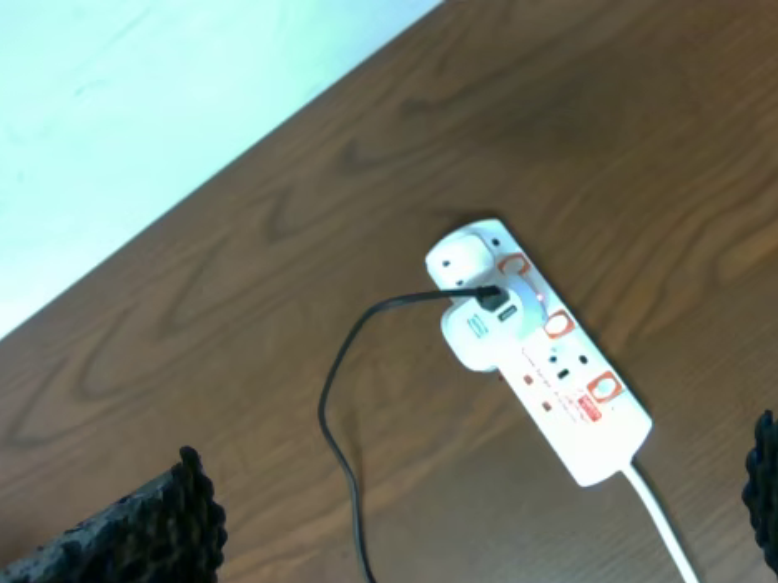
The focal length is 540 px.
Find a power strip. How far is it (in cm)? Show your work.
Location: (514, 333)
Edges: (441, 239), (686, 556)
Apparent size = √((686 - 441)² + (556 - 239)²) = 401 px
Physical size ≈ 28.0 cm
Depth = focal length · physical size / apparent size = 540 · 28.0 / 401 = 37.7 cm
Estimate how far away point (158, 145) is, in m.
0.464
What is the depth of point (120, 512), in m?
0.075
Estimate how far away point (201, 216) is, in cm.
51.8
